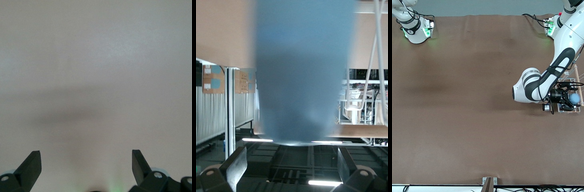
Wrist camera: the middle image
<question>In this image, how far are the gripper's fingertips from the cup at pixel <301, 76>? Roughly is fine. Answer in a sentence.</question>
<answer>The distance separating the cup at pixel <301, 76> from the fingertips is 89 millimetres.</answer>
